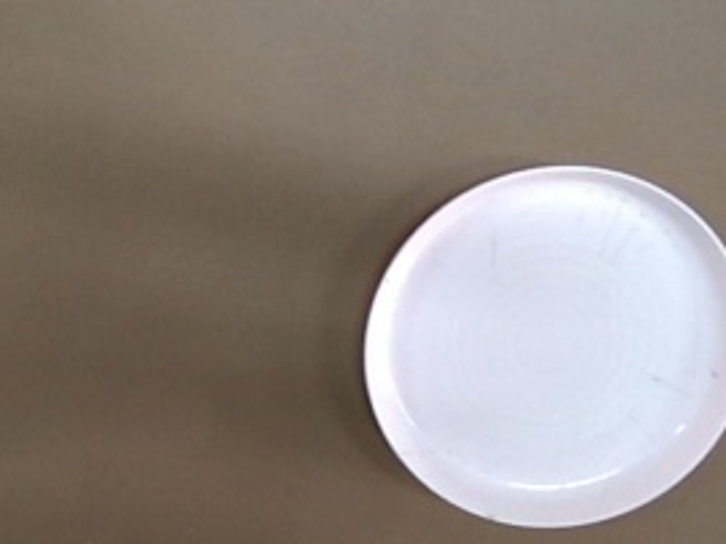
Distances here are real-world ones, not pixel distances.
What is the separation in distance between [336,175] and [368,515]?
18.3 cm

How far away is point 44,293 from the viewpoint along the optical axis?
0.522m

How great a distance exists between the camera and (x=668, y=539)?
55.6cm

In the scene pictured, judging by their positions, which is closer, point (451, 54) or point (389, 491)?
point (451, 54)

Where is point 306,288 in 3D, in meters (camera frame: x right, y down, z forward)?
(-0.029, 0.009, 0.522)

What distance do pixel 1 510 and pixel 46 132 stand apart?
21.0cm

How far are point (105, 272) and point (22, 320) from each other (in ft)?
0.171

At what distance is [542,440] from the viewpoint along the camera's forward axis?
0.538 meters

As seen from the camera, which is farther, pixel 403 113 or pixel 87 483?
pixel 87 483

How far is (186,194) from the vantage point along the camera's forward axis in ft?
1.675

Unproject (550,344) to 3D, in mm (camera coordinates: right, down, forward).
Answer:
(93, 37, 527)

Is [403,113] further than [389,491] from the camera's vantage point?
No

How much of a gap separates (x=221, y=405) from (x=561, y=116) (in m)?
0.223

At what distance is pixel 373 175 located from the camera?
509 mm

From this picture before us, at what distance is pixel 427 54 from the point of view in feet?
1.628

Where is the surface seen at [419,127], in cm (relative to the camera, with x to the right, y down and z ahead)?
(2.6, -6.8, 50.4)

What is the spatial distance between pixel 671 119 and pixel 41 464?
1.199ft

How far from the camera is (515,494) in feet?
1.771

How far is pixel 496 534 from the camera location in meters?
0.555

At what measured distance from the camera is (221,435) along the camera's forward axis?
0.541 metres

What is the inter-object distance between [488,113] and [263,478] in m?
0.220
